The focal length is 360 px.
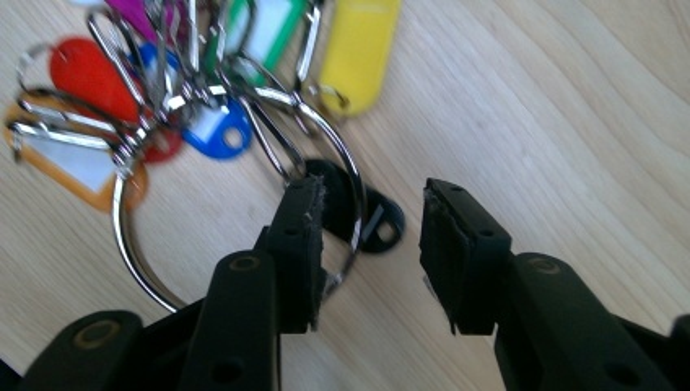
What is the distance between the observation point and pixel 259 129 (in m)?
0.121

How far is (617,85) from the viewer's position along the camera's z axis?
133 millimetres

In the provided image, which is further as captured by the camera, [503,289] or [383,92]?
[383,92]

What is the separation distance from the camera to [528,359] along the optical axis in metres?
0.061

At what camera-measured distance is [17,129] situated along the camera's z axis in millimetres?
116

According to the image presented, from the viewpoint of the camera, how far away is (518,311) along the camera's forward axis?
2.54 inches

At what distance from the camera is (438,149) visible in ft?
0.429

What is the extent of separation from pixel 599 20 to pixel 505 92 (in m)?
0.043

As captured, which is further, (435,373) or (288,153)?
(435,373)

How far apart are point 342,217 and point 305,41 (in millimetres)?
61

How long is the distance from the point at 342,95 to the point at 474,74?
0.166ft

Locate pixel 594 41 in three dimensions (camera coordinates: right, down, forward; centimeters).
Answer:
(9.3, -5.7, 13.0)

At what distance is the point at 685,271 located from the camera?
148mm

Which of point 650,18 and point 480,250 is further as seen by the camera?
point 650,18

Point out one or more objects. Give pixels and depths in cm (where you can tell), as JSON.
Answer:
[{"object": "large metal ring", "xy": [129, 245]}, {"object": "ring wire", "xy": [358, 191]}, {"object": "black tag", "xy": [370, 220], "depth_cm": 12.9}]

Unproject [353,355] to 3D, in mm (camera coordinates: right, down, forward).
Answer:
(4, 64, 140)

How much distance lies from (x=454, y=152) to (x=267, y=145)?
68 millimetres

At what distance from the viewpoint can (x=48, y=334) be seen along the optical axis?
128 millimetres
